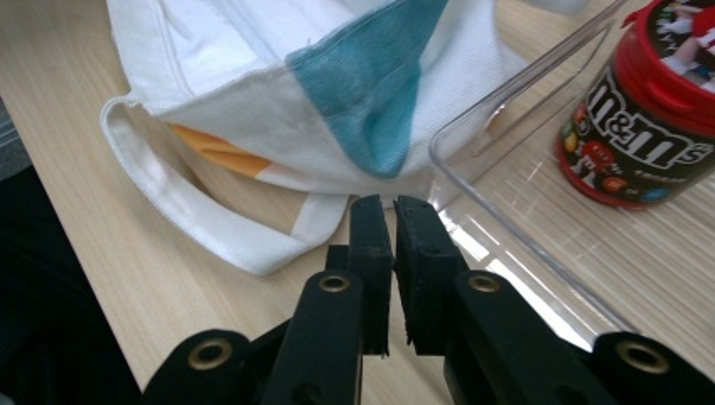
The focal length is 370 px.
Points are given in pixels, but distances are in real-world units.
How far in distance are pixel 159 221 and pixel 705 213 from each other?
28.6 centimetres

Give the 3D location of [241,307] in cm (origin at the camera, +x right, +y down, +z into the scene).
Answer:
(-5.5, 5.1, 17.6)

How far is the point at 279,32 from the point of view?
0.265 metres

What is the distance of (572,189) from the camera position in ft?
0.641

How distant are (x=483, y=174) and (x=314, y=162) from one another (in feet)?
0.331

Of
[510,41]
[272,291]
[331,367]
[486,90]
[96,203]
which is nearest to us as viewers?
[331,367]

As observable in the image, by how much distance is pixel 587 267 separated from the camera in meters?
0.176

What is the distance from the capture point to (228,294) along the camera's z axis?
18.0 cm

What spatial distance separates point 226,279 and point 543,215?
0.165 metres

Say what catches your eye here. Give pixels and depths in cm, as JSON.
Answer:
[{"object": "bag strap", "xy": [194, 210], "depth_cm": 17.9}]

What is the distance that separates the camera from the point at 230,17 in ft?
0.849

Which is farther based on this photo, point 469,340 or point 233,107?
point 233,107

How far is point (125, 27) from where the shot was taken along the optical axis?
237mm

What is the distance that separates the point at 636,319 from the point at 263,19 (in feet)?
0.962

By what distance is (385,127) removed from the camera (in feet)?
0.464

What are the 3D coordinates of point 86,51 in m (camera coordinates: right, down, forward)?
(-0.201, -0.112, 0.270)

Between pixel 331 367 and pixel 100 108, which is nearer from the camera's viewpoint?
pixel 331 367

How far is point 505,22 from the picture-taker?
262 millimetres
